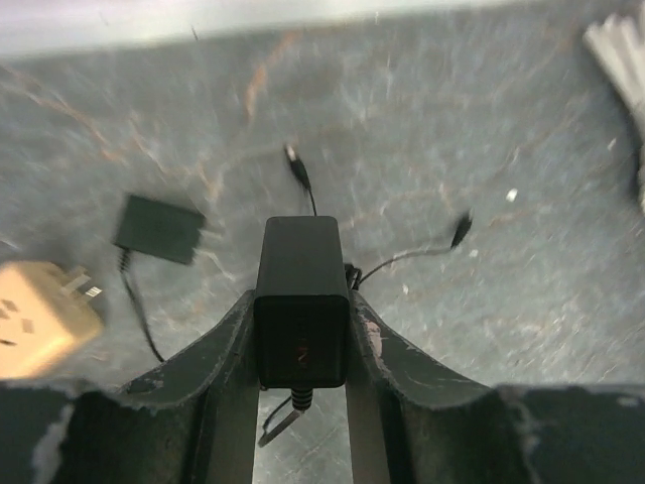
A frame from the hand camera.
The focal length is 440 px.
> camera distance: the beige cube socket located at x=10, y=321 less than the black adapter located at x=299, y=264? Answer yes or no.
No
> I need to know which of the point at x=86, y=155 and the point at x=55, y=456 is farther from the camera.
The point at x=86, y=155
> Between the point at x=82, y=139 and the point at x=444, y=75, which is at greater depth?
The point at x=444, y=75
> How far back from the lens is the point at x=503, y=317 in m?
0.330 meters
> Can you tell how far the point at x=65, y=28 is from the camera in m?
0.290 meters
> how far away is the point at x=281, y=424 from the camera in this shot
[m]
0.293 meters
